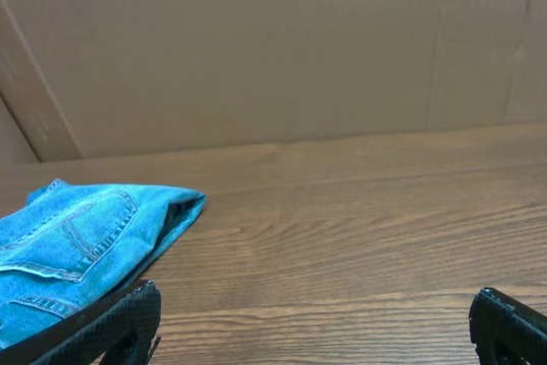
Input: The light blue jeans at 77,243 — how far ahead of the fingertips along the approach axis (centimeters)? Tell me briefly.
Output: Something like 19.2 cm.
Input: In the left-right direction, how far is the light blue jeans at 77,243 from the fingers (centimeters)? Tell me briefly.
Output: 23.8 cm left.
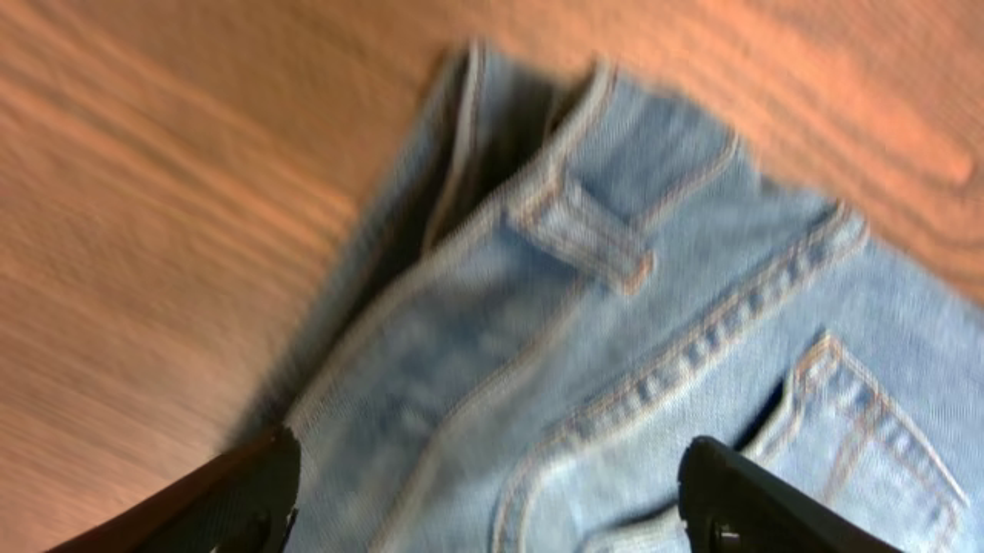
Input: The back pocket at 838,443 — how far ahead of the fingertips along the approach axis (centimeters)? Tell me briefly.
Output: Something like 4.3 cm.
Input: In the left-right direction, how far is the back pocket at 838,443 from the fingers (centimeters)? Tell me briefly.
Output: 10.6 cm right.
